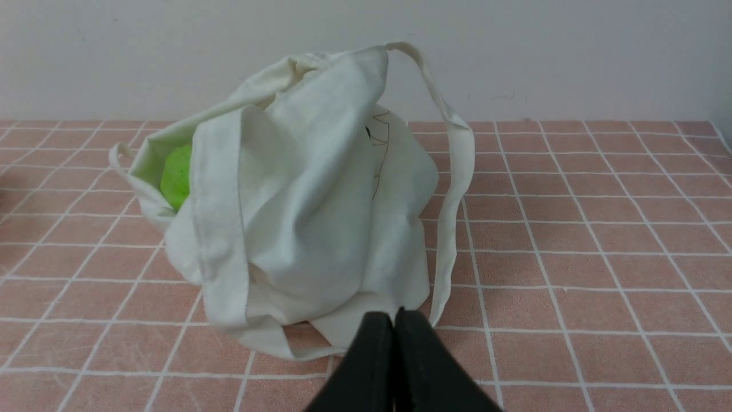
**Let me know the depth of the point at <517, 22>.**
49.4 cm

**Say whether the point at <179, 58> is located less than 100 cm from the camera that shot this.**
yes

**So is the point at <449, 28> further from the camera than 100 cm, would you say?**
no

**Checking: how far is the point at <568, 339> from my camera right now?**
10.2 cm

